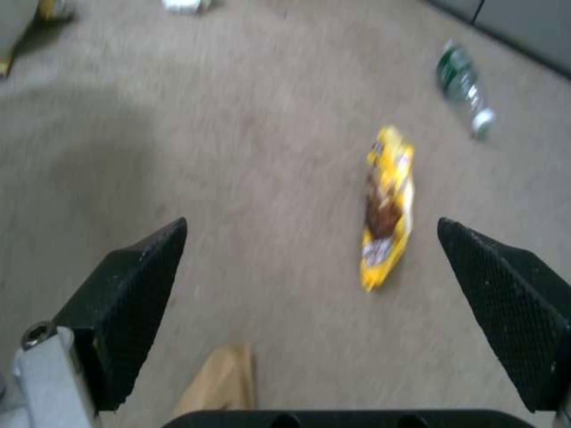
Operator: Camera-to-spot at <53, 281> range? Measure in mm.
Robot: About 270 millimetres.
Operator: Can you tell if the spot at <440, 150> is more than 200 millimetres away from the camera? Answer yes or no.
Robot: Yes.
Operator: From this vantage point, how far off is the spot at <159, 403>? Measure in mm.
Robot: About 239 millimetres.
